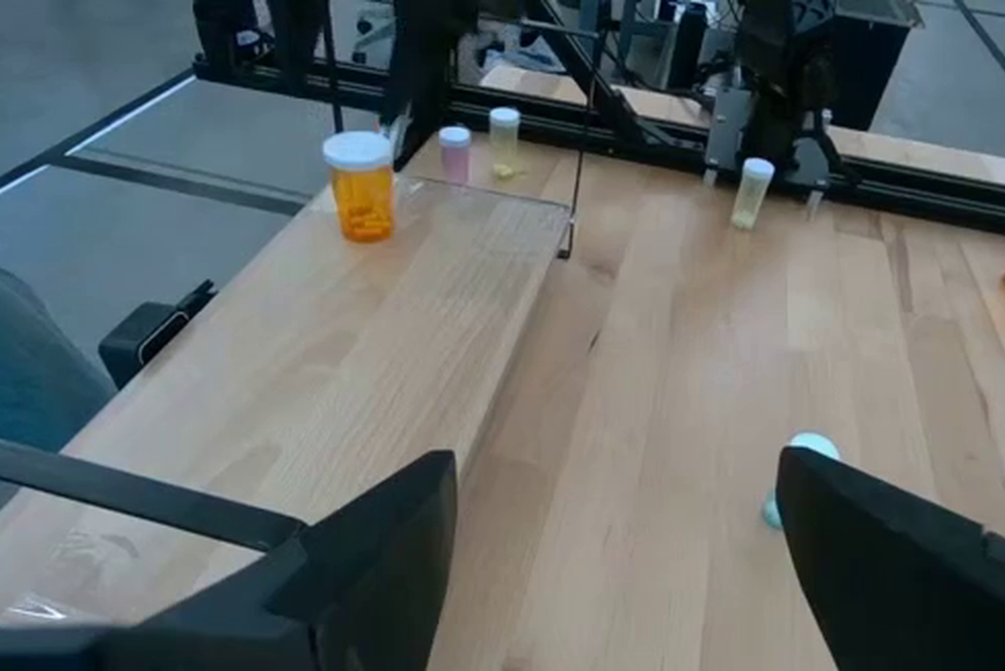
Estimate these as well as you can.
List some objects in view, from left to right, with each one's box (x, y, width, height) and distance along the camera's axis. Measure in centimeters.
- orange pill bottle: [322, 131, 72, 111]; 43.9 cm
- pink vial: [439, 127, 33, 58]; 58.1 cm
- clear vial: [488, 107, 31, 72]; 62.9 cm

